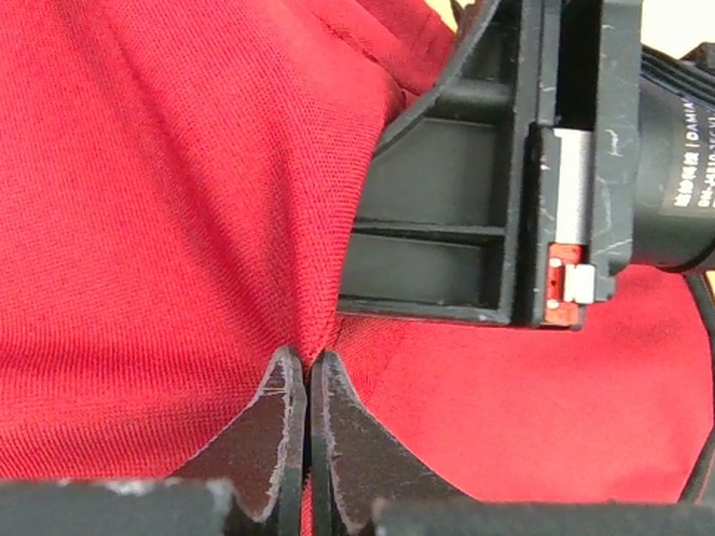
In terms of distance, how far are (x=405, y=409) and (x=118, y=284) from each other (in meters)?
0.12

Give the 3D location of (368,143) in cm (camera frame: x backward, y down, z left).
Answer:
(-15.9, -3.1, -0.2)

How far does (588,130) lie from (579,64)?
20 mm

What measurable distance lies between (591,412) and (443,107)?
0.17 m

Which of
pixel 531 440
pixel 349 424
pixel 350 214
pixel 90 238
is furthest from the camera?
pixel 531 440

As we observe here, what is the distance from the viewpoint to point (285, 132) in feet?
0.51

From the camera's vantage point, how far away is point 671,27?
1.434 ft

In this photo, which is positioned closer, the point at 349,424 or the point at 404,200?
the point at 349,424

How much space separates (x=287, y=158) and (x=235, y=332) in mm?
49

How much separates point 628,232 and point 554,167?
23 millimetres

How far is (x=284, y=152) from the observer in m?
0.16

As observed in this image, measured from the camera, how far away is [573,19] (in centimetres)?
17.4

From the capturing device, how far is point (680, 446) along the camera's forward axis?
0.947ft

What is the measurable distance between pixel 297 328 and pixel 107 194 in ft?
0.23

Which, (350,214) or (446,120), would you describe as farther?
(446,120)

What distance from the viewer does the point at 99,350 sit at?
0.17 m

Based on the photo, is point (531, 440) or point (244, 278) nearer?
point (244, 278)

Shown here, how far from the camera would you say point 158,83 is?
16.5cm

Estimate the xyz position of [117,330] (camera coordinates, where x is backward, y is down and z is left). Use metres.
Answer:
(-0.169, 0.017, 0.066)

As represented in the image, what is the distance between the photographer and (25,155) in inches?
6.91

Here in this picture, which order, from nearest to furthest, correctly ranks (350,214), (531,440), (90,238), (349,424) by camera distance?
(349,424)
(350,214)
(90,238)
(531,440)

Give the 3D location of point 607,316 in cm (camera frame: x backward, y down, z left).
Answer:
(-28.5, 2.1, -10.9)

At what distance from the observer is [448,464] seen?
251 millimetres
